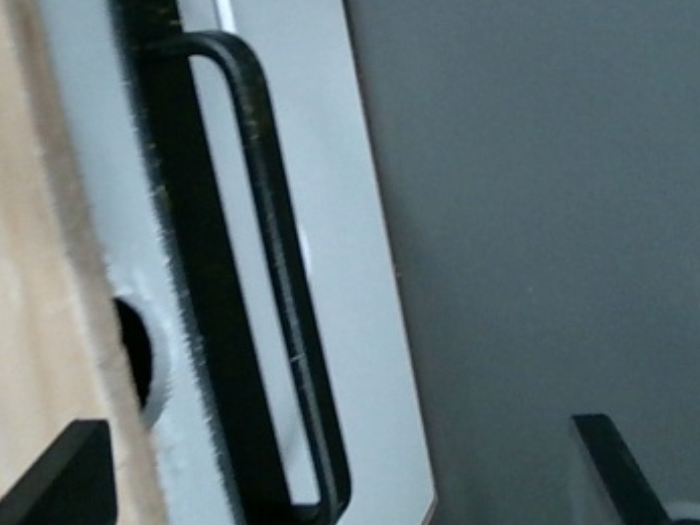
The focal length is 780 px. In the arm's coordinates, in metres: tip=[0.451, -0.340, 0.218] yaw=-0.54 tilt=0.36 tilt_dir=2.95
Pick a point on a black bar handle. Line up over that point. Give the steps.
Black bar handle: pixel (313, 521)
Spot straight below the gripper: (527, 208)
Offset right in the picture ≈ -0.043 m
Offset up in the picture ≈ -0.069 m
Picture right, in the arm's axes = (cos(yaw), sin(yaw)) = (cos(-0.54), sin(-0.54)) = (0.858, -0.514)
Picture up, in the arm's axes = (-sin(yaw), cos(yaw)) = (0.514, 0.858)
Move = offset right × picture right + offset up × picture up = -0.043 × (0.858, -0.514) + (-0.069) × (0.514, 0.858) = (-0.072, -0.037) m
New position = tip + move = (0.451, -0.340) + (-0.072, -0.037) = (0.379, -0.377) m
Distance to move = √((-0.072)² + (-0.037)²) = 0.081 m
Lined up already (within 0.02 m)? 0.081 ≥ 0.02, so no
